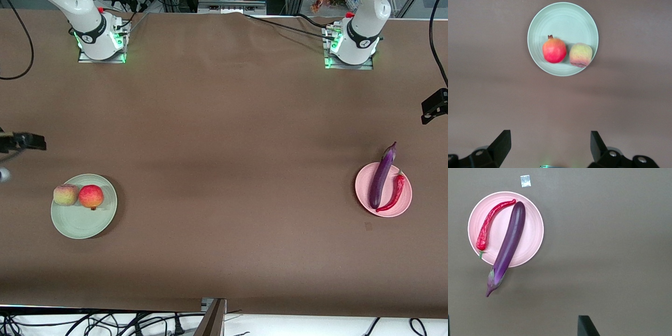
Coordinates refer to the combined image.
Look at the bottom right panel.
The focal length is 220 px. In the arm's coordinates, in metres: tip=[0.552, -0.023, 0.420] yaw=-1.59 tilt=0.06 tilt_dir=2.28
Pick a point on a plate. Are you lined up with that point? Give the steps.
Plate: pixel (532, 232)
Spot straight below the gripper: (530, 242)
Gap right in the picture: about 0.004 m
Gap up in the picture: about 0.024 m
Picture right, in the arm's axes = (cos(yaw), sin(yaw)) = (cos(-1.59), sin(-1.59)) = (-0.019, -1.000)
Picture up, in the arm's axes = (-sin(yaw), cos(yaw)) = (1.000, -0.019)
Move = gap right * picture right + gap up * picture up = 0.004 * (-0.019, -1.000) + 0.024 * (1.000, -0.019) = (0.024, -0.004) m
Target = tip + move = (0.552, -0.023) + (0.024, -0.004) = (0.576, -0.027) m
Length of the move = sqrt(0.024^2 + (-0.004)^2) = 0.024 m
Lined up (within 0.02 m)? 0.024 >= 0.02, so no
